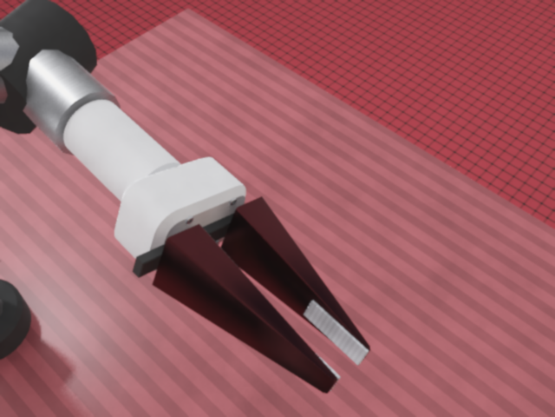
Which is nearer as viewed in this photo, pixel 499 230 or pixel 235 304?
pixel 235 304

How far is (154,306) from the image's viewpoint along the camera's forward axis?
62.4 cm

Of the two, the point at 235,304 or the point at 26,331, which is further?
the point at 26,331

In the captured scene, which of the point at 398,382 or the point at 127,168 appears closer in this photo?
the point at 127,168

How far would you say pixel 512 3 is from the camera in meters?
2.531

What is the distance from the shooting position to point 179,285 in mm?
308

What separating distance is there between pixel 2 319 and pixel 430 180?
1.646 feet

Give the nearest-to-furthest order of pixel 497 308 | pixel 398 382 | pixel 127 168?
1. pixel 127 168
2. pixel 398 382
3. pixel 497 308

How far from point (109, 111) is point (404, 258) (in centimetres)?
40.5

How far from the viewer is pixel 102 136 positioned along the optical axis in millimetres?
348

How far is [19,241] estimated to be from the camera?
2.205 feet

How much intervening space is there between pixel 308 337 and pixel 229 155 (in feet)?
0.871

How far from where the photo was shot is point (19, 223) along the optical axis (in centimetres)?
68.7

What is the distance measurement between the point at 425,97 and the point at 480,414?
175.1 cm

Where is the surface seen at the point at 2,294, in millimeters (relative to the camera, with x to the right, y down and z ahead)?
(-274, 86, 591)

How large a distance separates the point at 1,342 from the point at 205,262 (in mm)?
366

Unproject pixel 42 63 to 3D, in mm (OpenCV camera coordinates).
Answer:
(-147, -90, 371)

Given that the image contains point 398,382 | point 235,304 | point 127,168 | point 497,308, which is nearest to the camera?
point 235,304

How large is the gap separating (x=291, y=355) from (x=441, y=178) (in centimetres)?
49.9

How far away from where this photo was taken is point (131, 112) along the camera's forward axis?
799mm

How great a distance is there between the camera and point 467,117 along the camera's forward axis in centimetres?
210.7

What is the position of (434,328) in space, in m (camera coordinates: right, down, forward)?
(0.161, 0.124, 0.612)

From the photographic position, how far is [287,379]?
57.8 centimetres
